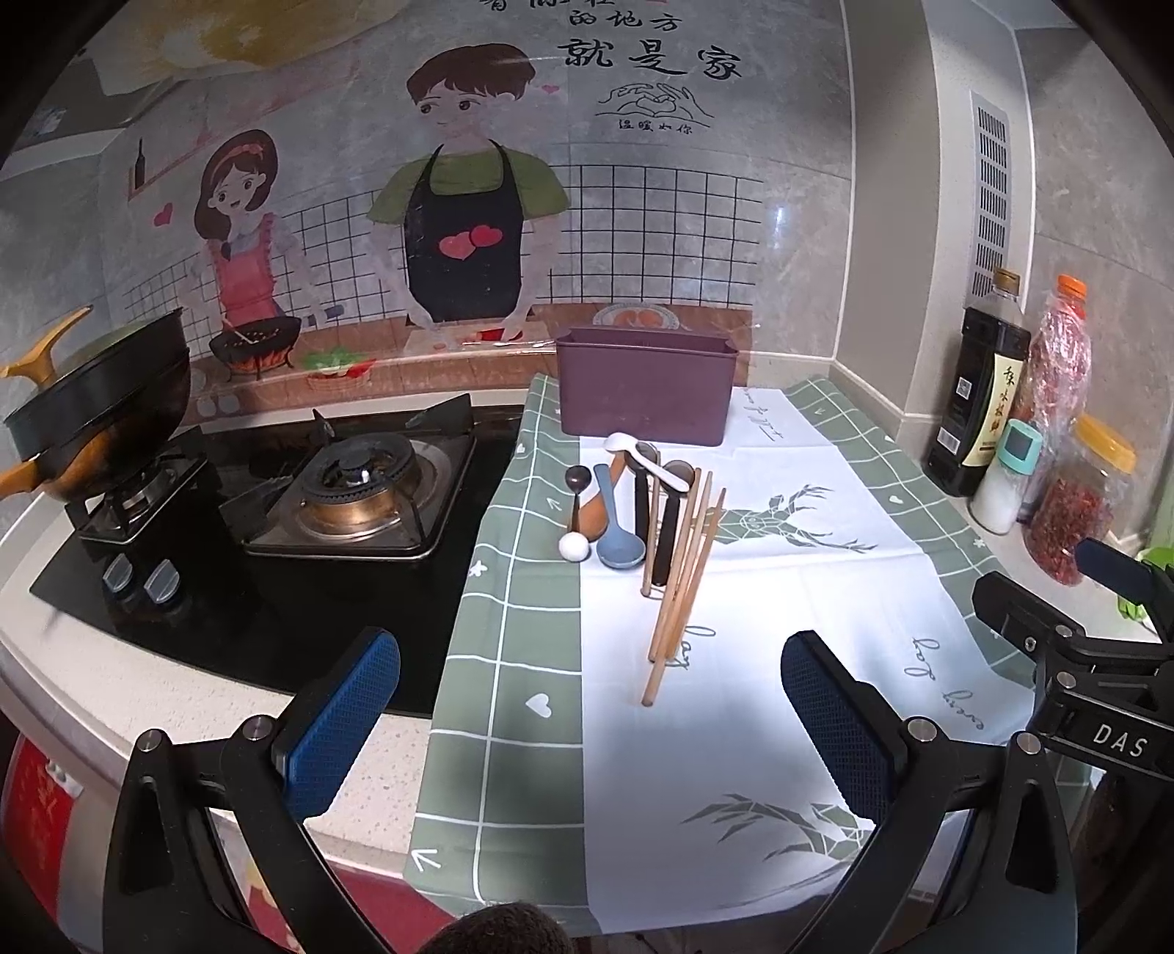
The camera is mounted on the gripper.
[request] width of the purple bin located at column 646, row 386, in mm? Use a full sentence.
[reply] Edge to edge, the purple bin located at column 646, row 386 spans 181 mm.
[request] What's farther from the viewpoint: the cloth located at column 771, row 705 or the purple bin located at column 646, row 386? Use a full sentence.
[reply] Of the cloth located at column 771, row 705 and the purple bin located at column 646, row 386, the more remote from the camera is the purple bin.
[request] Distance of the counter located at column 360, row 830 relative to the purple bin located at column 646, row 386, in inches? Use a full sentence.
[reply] Measured point to point, the purple bin located at column 646, row 386 and the counter located at column 360, row 830 are 17.3 in apart.
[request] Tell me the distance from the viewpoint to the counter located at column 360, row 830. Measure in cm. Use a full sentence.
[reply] From the viewpoint of this photo, the counter located at column 360, row 830 is 16.0 cm away.
